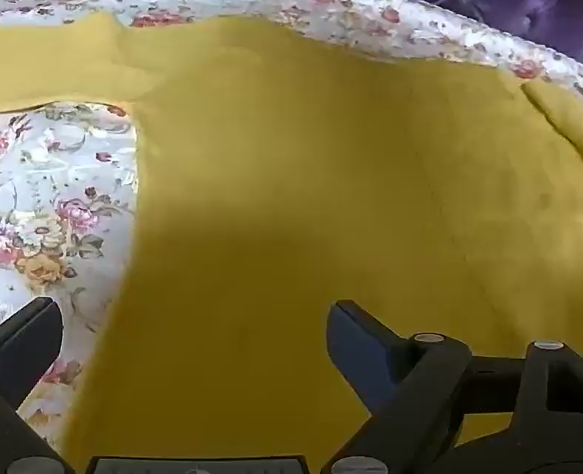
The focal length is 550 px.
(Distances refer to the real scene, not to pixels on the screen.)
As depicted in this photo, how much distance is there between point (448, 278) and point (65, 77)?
0.972ft

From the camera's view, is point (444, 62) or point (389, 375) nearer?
point (389, 375)

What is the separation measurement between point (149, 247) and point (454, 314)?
0.17 m

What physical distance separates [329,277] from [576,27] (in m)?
0.53

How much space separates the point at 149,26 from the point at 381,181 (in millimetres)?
264

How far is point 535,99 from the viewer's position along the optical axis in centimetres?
50.4

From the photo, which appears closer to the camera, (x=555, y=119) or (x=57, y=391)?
(x=57, y=391)

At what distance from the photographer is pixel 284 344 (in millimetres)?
253

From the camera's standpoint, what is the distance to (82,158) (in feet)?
1.00

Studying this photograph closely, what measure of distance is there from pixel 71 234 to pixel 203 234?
2.76 inches

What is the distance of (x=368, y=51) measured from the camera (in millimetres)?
503

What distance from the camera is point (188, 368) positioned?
0.23m

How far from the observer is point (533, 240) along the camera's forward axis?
351 mm

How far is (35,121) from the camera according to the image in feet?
1.01

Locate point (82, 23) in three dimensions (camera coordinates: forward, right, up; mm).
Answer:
(420, -175, 182)

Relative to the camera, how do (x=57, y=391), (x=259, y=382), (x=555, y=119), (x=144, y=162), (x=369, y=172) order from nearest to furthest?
(x=57, y=391), (x=259, y=382), (x=144, y=162), (x=369, y=172), (x=555, y=119)

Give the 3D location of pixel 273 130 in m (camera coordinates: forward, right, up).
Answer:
(0.373, -0.012, 0.072)

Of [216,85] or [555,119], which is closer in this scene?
[216,85]

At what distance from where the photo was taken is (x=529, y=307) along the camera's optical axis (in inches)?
12.03

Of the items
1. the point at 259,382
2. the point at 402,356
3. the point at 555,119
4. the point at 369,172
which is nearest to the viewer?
the point at 402,356

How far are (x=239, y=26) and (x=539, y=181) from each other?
0.29 meters

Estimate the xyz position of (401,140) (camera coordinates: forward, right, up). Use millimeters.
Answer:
(404, 83, 70)

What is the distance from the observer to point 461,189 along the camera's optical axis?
380 millimetres
